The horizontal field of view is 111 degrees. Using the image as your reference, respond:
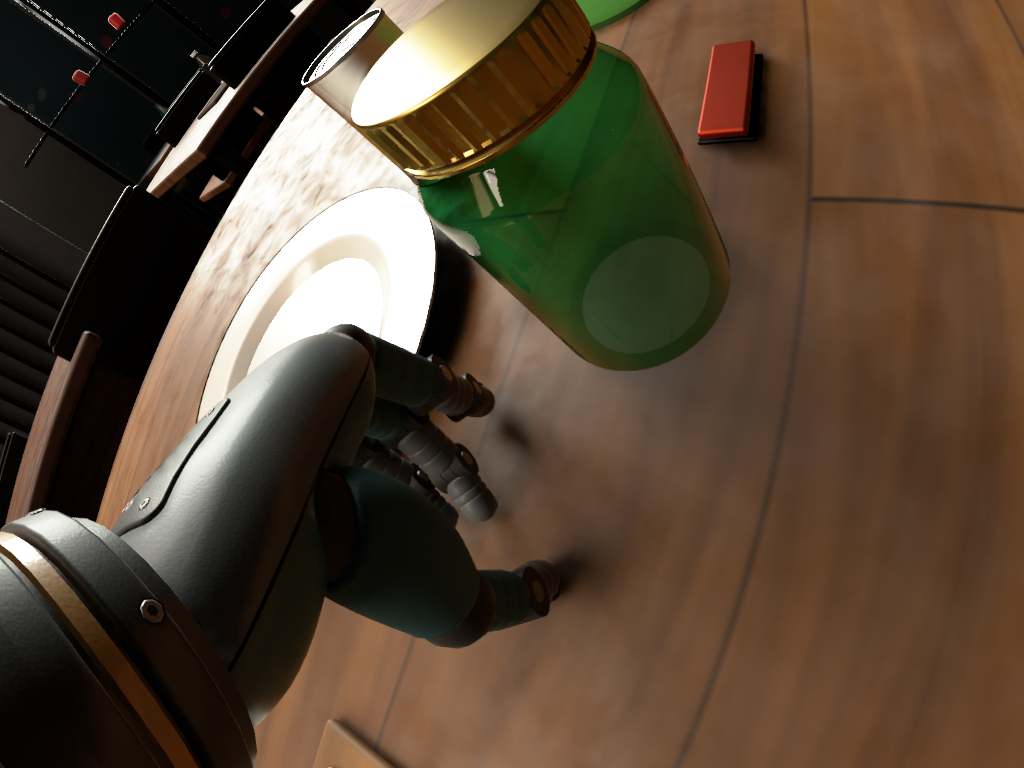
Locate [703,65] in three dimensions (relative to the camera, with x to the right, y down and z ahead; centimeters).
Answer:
(10.5, -17.5, 24.3)

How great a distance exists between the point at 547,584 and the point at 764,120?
0.22 meters

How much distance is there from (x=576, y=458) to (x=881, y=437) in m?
0.11

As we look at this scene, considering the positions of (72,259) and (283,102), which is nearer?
(283,102)

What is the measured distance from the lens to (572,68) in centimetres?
10.4

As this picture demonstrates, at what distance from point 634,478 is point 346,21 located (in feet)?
9.09

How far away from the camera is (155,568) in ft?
0.21

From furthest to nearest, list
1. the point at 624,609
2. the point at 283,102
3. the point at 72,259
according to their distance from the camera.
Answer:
the point at 72,259, the point at 283,102, the point at 624,609

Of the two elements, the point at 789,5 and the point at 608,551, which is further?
the point at 789,5

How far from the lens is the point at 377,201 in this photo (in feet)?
1.11

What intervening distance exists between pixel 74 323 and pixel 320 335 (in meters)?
1.09

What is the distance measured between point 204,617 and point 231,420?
4.3 centimetres

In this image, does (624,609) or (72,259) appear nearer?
(624,609)

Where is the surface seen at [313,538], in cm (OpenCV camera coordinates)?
(-3.4, 2.7, 8.4)

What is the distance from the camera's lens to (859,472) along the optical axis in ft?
0.45

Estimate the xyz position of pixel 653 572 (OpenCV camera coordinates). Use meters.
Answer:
(0.047, 0.062, 0.163)

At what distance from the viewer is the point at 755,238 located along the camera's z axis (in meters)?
0.19

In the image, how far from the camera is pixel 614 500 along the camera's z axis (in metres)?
0.18

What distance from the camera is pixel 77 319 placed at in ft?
2.70

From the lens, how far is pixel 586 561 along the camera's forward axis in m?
0.18

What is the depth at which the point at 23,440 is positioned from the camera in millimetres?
1282

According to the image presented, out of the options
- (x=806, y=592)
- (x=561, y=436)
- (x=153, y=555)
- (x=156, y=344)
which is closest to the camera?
(x=153, y=555)

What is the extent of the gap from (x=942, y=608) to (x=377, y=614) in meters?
0.15
